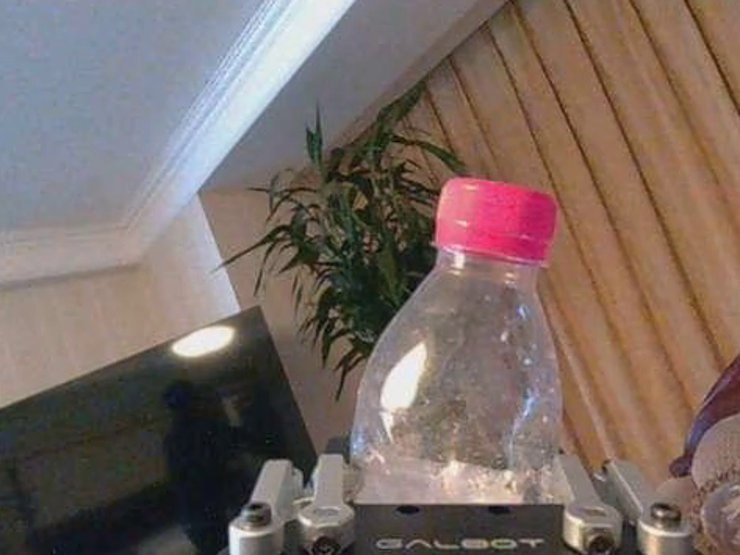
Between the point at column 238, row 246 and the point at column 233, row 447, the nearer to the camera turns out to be the point at column 233, row 447.
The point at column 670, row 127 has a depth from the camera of 2.03 m.
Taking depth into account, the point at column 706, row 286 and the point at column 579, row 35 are 1.02 m apart.
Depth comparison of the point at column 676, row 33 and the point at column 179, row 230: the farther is the point at column 179, row 230.
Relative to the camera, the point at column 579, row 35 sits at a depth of 2.23 m.
